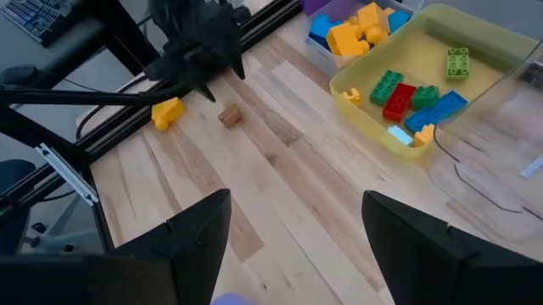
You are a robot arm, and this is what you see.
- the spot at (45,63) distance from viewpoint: 785 millimeters
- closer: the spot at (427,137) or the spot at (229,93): the spot at (427,137)
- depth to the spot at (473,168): 401 millimeters
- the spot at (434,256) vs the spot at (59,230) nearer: the spot at (434,256)
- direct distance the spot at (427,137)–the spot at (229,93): 402 millimeters
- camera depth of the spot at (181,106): 617 millimeters
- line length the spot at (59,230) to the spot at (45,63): 1112 millimeters
